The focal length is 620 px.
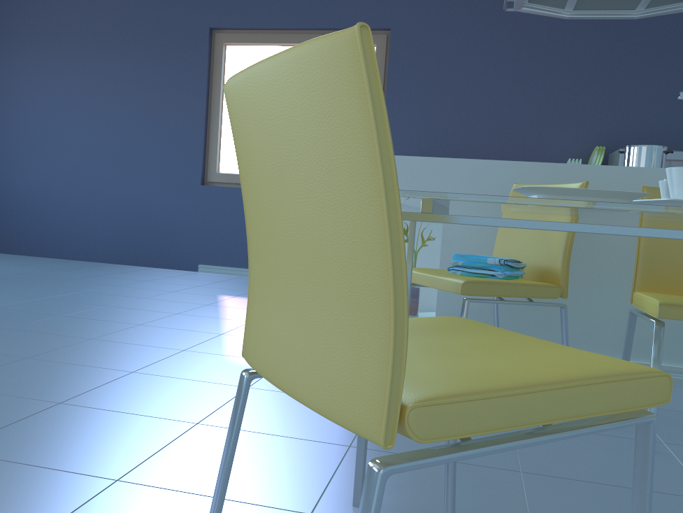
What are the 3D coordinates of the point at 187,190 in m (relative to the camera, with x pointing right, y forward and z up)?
(-1.27, 5.10, 0.55)

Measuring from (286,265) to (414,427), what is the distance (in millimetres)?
230

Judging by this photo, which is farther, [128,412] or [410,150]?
[410,150]

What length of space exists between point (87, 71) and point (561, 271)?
465cm

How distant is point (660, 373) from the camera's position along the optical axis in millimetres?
738

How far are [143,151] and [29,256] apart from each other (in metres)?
1.42

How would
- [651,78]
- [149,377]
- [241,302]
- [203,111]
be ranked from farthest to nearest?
[203,111] > [651,78] > [241,302] > [149,377]

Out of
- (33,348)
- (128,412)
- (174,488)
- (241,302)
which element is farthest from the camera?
(241,302)

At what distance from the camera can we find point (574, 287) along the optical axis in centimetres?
241

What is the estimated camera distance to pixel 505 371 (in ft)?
2.25

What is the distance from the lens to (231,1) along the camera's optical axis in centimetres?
494

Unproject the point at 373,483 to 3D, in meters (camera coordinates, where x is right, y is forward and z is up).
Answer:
(0.03, 0.57, -0.21)

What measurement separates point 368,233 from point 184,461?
939 millimetres

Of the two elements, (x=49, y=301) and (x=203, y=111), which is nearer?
(x=49, y=301)

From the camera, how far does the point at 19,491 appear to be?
1.12m

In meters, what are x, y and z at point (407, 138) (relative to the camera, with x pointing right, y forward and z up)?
(0.50, 4.70, 0.89)

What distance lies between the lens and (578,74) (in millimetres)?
4421

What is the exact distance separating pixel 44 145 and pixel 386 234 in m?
5.55

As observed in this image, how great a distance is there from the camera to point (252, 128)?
71cm

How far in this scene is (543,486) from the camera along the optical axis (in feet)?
4.29

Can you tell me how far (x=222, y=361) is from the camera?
218 centimetres

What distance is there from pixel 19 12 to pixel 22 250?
2.05m

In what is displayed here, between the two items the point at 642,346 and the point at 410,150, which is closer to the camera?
the point at 642,346
